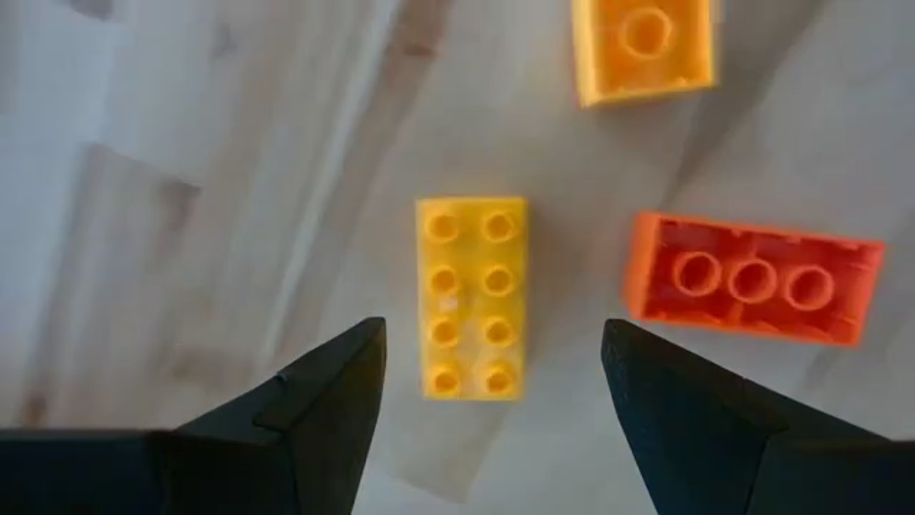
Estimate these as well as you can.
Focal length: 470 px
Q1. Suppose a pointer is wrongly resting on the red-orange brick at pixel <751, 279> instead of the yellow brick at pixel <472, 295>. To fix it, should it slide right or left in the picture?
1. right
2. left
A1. 2

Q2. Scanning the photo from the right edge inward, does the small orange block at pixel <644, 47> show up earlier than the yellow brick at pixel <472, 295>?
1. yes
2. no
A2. 1

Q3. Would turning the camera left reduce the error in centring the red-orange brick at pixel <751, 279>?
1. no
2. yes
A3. 1

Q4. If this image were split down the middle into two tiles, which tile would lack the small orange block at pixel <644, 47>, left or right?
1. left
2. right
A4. 1

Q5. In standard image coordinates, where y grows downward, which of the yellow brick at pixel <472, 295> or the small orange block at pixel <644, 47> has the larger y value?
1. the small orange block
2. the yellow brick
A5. 2

